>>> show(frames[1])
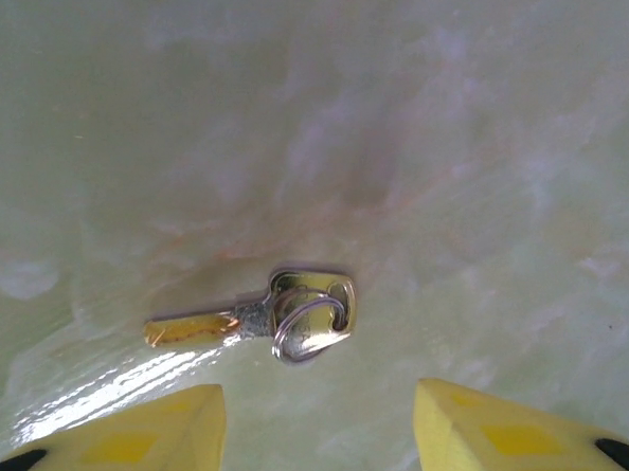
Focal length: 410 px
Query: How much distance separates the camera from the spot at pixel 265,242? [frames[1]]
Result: Estimated at 9.9 centimeters.
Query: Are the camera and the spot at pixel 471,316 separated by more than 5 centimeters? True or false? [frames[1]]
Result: true
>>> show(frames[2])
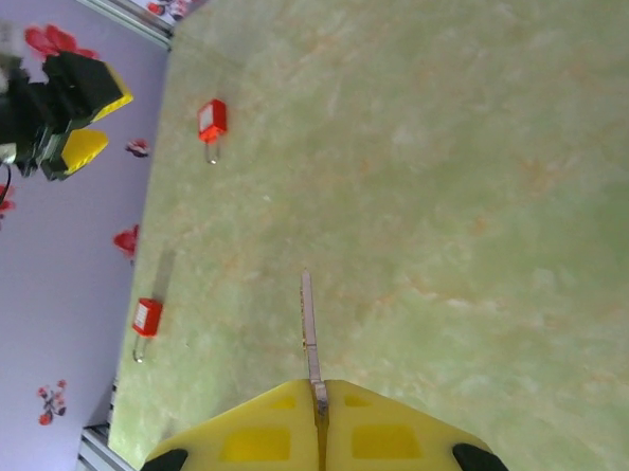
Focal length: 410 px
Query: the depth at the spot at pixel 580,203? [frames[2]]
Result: It's 25.4 centimeters away.
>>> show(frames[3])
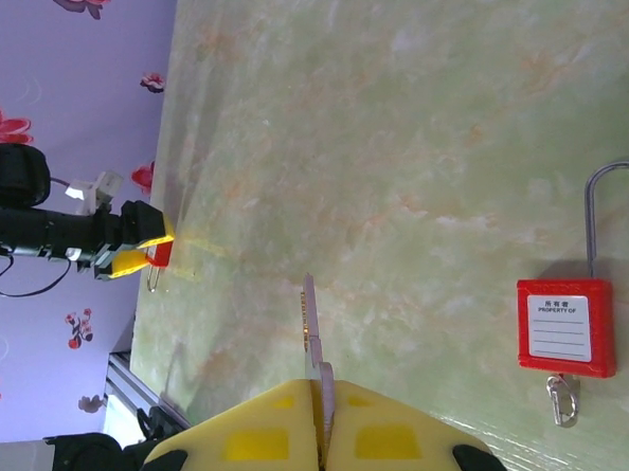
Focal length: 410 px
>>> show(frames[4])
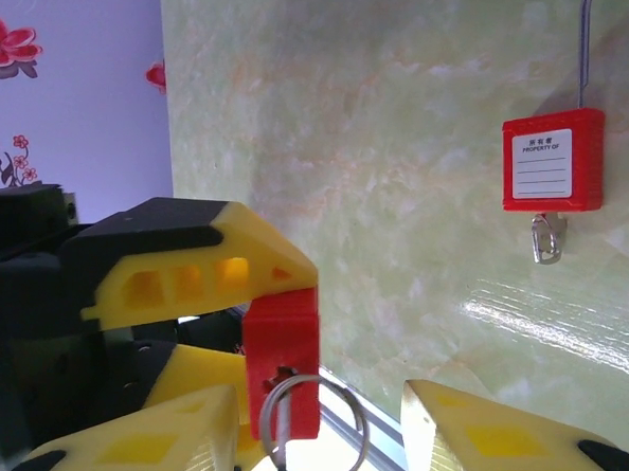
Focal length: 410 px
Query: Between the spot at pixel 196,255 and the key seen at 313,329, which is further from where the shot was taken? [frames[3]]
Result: The spot at pixel 196,255 is the farther one.
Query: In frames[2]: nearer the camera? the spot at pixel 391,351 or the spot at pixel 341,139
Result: That would be the spot at pixel 391,351.
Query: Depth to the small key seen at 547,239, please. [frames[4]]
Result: The camera is 20.0 centimeters from the small key seen at 547,239.
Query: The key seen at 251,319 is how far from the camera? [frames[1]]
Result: Around 10.5 centimeters.
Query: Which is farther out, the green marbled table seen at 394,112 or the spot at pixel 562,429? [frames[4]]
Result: Farther: the green marbled table seen at 394,112
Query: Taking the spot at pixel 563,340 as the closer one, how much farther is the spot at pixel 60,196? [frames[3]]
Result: by 47.2 centimeters
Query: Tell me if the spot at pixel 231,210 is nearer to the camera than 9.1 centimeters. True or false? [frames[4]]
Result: false
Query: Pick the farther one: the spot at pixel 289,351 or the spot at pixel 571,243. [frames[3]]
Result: The spot at pixel 289,351 is further away.
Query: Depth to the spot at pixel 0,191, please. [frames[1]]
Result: Its depth is about 8.2 centimeters.
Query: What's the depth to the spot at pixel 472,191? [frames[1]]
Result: It's about 10.7 centimeters away.
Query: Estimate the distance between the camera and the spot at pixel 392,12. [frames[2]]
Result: That's 38.8 centimeters.
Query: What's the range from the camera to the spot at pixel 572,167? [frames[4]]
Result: 18.2 centimeters, roughly.
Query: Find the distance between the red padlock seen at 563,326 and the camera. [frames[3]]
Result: The camera is 19.8 centimeters from the red padlock seen at 563,326.
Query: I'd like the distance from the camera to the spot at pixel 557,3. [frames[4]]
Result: It's 19.7 centimeters away.
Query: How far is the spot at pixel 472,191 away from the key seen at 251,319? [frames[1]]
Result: Close to 6.6 centimeters.
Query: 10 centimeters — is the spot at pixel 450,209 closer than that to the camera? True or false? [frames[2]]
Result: false
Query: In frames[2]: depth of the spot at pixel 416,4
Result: 37.0 centimeters or so.
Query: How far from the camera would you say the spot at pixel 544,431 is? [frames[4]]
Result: Close to 6.6 centimeters.
